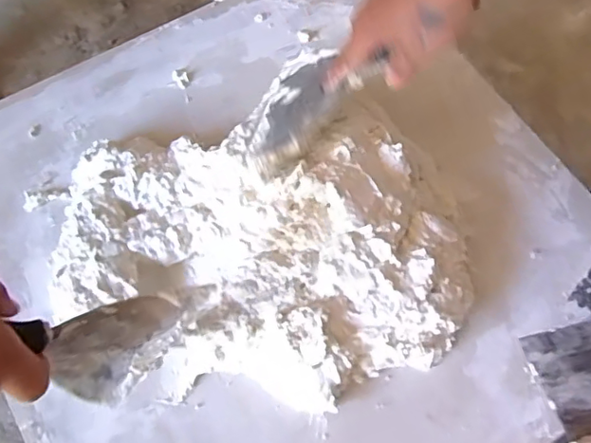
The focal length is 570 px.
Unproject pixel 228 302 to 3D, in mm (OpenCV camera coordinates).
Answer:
(-60, 72, 506)

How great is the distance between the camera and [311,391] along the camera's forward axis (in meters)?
0.483

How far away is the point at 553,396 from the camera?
0.440 meters

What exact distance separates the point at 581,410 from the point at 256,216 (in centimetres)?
30.1

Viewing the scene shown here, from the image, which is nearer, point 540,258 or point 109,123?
point 540,258

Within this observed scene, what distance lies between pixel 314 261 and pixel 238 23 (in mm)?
335

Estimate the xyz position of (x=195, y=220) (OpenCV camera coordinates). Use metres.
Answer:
(-0.095, -0.001, 0.536)

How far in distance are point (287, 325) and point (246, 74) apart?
0.306 meters

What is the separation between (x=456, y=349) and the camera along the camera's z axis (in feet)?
1.721

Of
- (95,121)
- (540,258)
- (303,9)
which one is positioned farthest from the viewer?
(303,9)

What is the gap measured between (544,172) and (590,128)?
462 mm

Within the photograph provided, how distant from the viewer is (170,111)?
0.625 m

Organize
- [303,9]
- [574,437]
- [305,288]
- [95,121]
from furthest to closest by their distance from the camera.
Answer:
1. [303,9]
2. [95,121]
3. [305,288]
4. [574,437]

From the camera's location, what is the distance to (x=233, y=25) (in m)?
0.672

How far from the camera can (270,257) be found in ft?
1.662

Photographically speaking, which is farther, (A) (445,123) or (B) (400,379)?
(A) (445,123)

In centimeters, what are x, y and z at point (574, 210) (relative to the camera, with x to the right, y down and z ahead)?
(28.1, -1.1, 58.4)

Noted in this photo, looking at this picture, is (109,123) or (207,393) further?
(109,123)

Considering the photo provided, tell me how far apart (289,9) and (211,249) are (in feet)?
1.071

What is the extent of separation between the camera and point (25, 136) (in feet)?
1.977

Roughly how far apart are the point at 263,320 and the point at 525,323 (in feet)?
0.802

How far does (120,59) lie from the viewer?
25.45 inches

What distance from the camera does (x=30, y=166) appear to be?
591 mm
